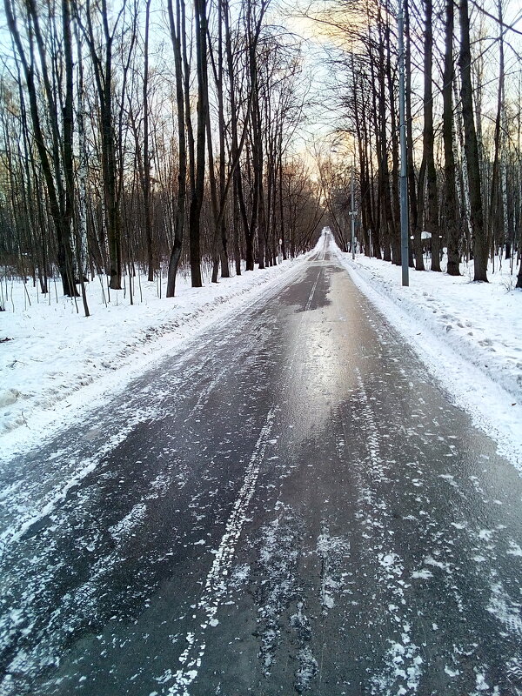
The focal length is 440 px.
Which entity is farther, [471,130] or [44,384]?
[471,130]

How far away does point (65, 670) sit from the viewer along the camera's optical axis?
6.01ft

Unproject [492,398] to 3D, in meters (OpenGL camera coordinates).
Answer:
(2.43, -0.53, -4.66)

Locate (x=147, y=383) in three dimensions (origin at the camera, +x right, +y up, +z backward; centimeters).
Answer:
(-147, -46, -574)

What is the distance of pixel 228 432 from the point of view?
4.08 m

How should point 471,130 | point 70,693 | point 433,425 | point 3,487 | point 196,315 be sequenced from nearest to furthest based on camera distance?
point 70,693
point 3,487
point 433,425
point 196,315
point 471,130

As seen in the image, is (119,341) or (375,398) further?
(119,341)

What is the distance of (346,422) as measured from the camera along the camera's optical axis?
13.8 feet

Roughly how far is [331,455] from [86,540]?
187 centimetres

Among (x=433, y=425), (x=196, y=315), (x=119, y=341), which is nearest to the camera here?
(x=433, y=425)

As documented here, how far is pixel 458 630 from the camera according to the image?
1.93 metres

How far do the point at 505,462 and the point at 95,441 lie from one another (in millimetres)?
3445

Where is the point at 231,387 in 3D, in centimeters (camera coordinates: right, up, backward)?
(-35, -48, -539)

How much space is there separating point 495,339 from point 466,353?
23.5 inches

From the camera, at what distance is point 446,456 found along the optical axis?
3.49m

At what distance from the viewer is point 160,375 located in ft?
19.9

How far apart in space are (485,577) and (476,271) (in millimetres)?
14638

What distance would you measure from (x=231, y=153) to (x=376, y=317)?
52.2ft

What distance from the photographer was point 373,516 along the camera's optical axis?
2.74 m

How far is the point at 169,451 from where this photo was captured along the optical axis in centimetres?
376

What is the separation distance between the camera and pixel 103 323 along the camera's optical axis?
9523 millimetres

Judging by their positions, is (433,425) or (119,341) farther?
(119,341)

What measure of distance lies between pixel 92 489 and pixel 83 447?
2.66 feet
